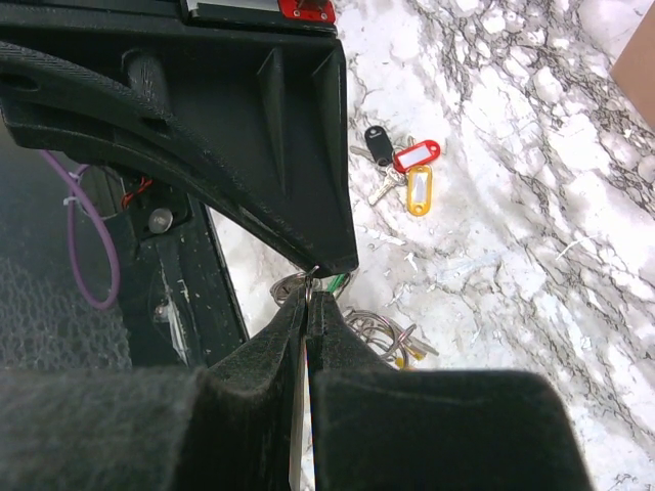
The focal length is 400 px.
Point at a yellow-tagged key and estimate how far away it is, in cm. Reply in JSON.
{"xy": [420, 176], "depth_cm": 38.9}
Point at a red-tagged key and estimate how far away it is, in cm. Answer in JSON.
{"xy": [424, 152], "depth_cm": 39.6}
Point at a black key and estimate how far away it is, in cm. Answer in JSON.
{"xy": [379, 142], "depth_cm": 41.0}
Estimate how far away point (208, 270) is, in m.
0.43
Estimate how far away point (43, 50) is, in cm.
9.9
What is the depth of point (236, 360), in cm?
8.2
